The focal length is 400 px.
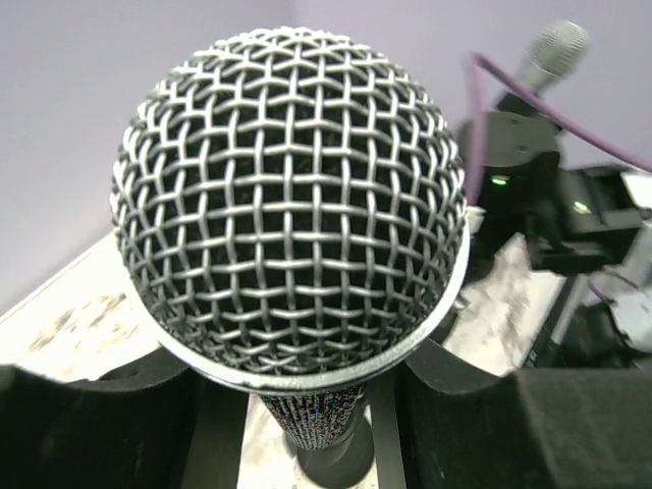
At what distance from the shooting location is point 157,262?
0.062m

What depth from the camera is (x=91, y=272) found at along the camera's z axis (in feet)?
2.303

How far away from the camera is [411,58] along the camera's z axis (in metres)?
0.776

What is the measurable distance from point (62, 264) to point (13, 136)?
250 millimetres

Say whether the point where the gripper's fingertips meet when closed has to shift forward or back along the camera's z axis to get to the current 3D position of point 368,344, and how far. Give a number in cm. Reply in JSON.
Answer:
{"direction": "back", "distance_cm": 8.4}

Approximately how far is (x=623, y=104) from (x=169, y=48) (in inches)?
28.75

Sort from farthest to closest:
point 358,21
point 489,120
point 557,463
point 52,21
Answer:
1. point 358,21
2. point 52,21
3. point 489,120
4. point 557,463

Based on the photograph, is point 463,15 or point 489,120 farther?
point 463,15

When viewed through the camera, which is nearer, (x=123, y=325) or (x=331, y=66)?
(x=331, y=66)

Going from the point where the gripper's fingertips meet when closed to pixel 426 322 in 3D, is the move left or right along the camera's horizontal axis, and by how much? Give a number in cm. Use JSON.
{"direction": "right", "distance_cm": 2.4}

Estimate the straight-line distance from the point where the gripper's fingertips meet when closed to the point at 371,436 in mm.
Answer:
465

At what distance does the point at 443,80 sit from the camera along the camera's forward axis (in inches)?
30.10

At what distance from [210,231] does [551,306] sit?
729 mm

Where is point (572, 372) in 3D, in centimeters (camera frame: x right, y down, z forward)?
(2.1, 1.1, 3.4)

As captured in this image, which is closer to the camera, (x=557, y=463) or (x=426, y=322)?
(x=557, y=463)

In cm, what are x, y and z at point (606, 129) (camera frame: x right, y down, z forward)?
(45.5, -19.5, 64.5)

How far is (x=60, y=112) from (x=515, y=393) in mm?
704

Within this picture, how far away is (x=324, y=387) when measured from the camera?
0.221ft

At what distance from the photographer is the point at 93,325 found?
64.7 cm

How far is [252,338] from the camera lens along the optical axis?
63mm

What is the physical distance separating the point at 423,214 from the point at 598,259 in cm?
30.7

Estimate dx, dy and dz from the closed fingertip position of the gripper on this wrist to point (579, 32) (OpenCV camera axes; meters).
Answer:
(0.251, -0.231, 0.237)

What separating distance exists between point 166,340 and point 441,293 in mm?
49

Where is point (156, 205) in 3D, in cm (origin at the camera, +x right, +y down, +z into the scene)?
(-2.6, -0.7, 6.1)

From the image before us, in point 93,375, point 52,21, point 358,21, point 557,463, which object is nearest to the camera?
point 557,463

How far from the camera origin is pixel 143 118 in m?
0.066

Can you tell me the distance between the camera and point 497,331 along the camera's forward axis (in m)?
0.642
